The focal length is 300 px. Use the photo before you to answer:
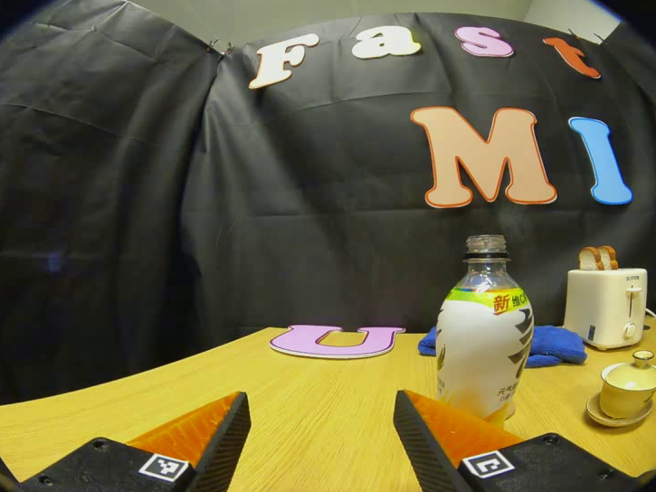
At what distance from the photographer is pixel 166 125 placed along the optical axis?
77.2 cm

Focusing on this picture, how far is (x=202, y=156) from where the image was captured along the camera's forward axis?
2.885 ft

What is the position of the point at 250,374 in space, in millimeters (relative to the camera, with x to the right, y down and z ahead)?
(-132, 245, 430)

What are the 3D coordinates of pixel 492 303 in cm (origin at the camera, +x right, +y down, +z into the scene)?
(9.2, 3.4, 14.0)

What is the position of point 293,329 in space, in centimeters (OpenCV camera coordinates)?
(-9.7, 26.6, 77.6)

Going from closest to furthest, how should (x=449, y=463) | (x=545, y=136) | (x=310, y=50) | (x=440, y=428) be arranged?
(x=449, y=463)
(x=440, y=428)
(x=545, y=136)
(x=310, y=50)

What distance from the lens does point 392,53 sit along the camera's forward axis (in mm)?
759

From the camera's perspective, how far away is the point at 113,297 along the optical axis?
1.929 ft

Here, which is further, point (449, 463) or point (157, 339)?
point (157, 339)

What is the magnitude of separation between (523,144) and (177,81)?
114.9 centimetres

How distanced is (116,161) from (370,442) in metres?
0.892

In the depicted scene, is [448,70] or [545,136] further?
[448,70]

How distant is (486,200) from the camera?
65.9 centimetres

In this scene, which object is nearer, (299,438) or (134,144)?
(299,438)

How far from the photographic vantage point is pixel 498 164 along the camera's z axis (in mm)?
638

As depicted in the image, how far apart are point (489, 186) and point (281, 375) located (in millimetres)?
684

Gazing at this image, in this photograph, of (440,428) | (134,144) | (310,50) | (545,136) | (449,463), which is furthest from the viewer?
(310,50)

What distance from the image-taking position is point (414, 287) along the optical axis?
2.431 ft

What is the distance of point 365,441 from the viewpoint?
22.6 cm

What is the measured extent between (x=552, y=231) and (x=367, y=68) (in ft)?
2.592

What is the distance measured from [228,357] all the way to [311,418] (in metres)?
0.307

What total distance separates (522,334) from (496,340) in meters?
0.019

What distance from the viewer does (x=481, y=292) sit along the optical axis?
0.485 ft
